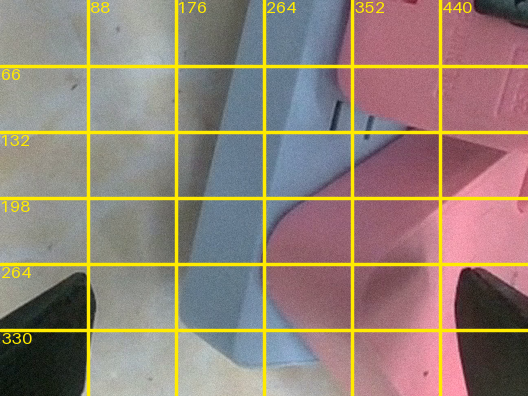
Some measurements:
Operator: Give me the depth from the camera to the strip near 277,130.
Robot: 16.3 cm
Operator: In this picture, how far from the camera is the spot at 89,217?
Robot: 18.7 cm
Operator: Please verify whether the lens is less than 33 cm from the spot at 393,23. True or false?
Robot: true
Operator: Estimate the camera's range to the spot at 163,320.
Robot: 20.0 cm
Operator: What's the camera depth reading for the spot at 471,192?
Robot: 16.3 cm
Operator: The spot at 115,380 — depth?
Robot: 19.8 cm
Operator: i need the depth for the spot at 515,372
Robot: 11.1 cm
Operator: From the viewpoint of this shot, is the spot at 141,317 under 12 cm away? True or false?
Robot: false
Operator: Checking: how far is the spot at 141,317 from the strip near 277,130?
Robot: 7.0 cm
